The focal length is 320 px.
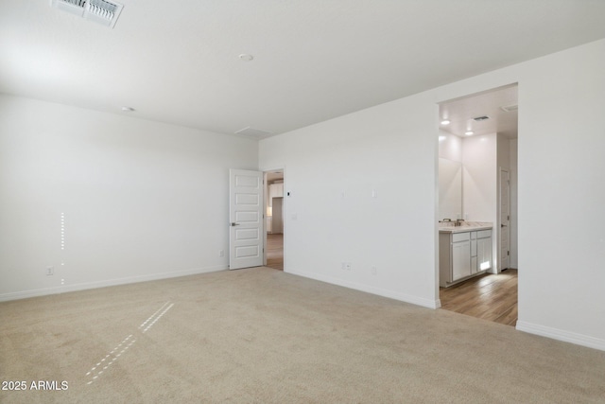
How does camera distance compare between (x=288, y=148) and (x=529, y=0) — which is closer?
(x=529, y=0)

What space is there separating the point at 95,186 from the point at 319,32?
13.9 feet

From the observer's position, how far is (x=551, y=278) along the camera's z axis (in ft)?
10.1

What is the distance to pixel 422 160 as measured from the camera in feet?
13.6

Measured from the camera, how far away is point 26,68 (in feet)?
11.5

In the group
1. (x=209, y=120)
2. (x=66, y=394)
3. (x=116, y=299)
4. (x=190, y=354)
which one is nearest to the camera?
(x=66, y=394)

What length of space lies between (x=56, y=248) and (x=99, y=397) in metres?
3.46

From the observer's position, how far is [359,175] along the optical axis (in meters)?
4.95

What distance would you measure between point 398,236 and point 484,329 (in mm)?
1509

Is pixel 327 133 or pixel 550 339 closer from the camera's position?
pixel 550 339

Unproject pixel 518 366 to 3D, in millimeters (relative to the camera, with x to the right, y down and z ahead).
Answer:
(1712, 1304, 2512)

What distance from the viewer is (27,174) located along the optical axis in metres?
4.45

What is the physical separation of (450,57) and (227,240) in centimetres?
502

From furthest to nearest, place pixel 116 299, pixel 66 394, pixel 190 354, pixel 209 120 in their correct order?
pixel 209 120
pixel 116 299
pixel 190 354
pixel 66 394

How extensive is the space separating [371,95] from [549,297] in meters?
3.04

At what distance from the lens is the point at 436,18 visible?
2543mm

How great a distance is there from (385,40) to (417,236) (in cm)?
244

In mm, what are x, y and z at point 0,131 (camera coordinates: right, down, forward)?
(-4069, -942, 4270)

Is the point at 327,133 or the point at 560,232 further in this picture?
the point at 327,133

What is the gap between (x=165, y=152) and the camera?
5.71 meters

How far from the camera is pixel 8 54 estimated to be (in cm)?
317

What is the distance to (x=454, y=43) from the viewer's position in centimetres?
293

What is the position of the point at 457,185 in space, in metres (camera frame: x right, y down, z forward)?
(3.17, -0.33, 6.50)
